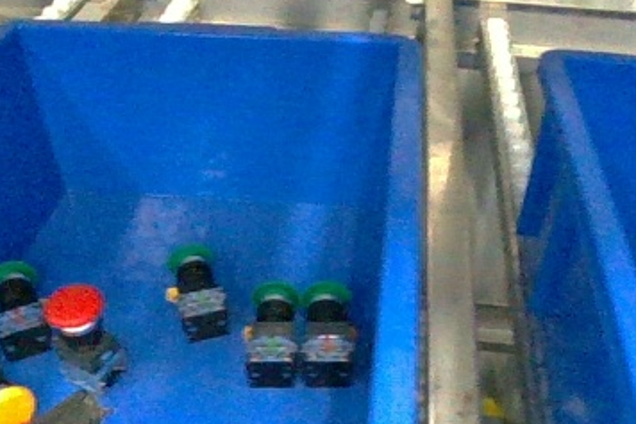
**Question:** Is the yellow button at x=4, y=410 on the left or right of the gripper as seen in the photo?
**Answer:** left

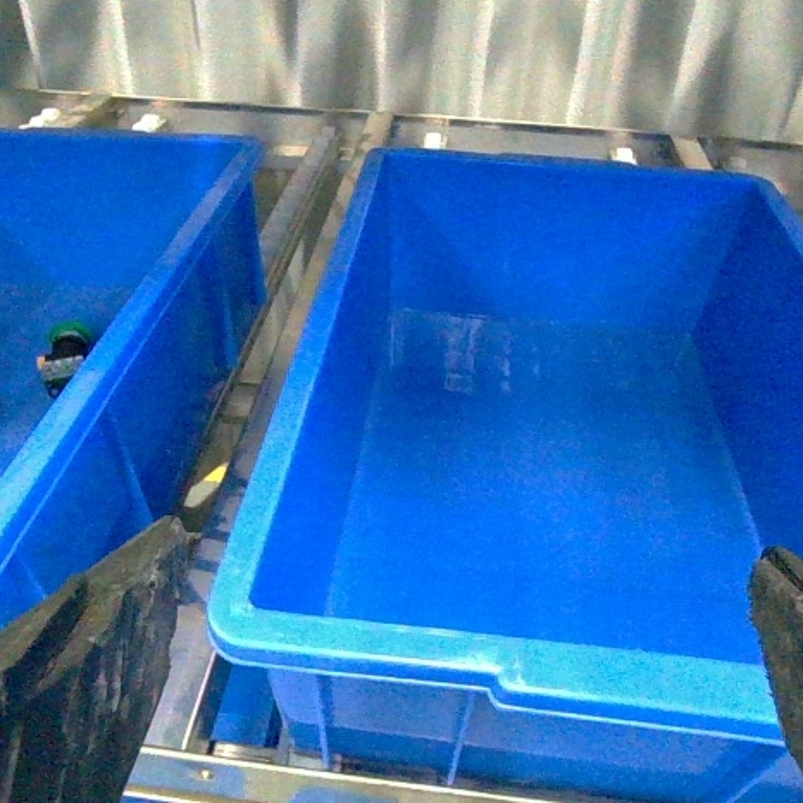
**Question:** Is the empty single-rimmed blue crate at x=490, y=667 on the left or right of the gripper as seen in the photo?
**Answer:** right

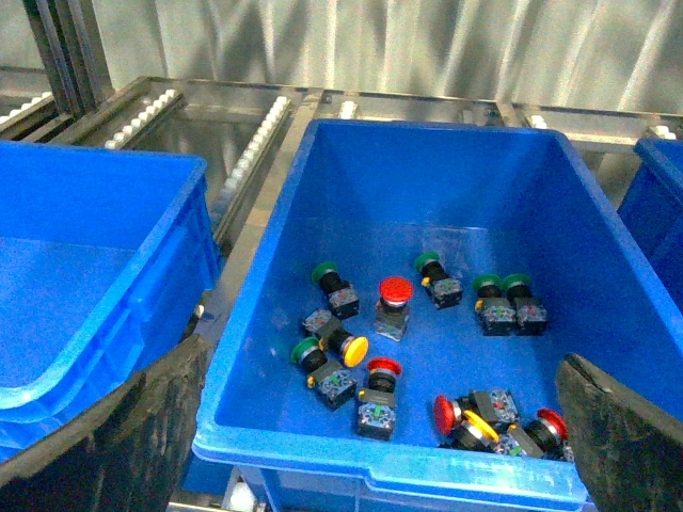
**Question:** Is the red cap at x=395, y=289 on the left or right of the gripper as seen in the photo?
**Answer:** right

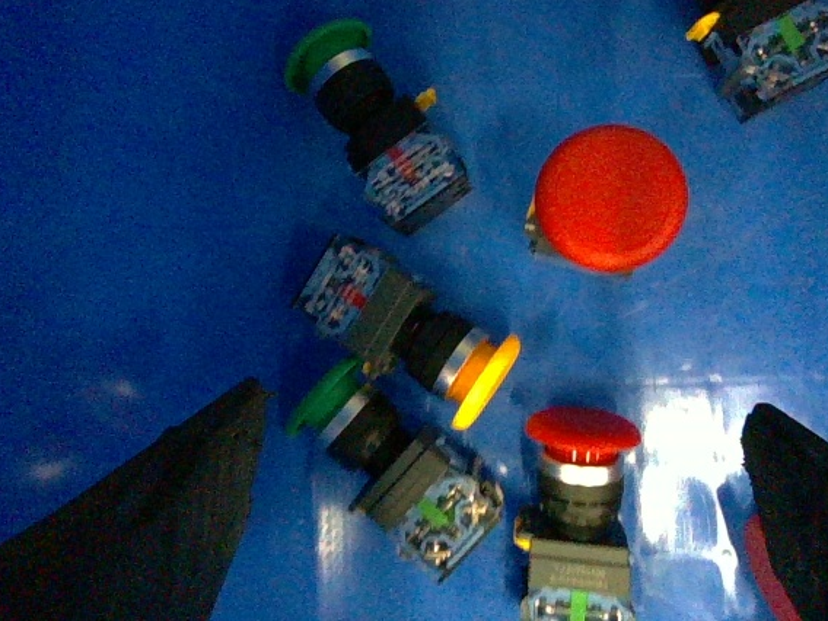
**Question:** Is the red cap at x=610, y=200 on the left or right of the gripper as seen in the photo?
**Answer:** right

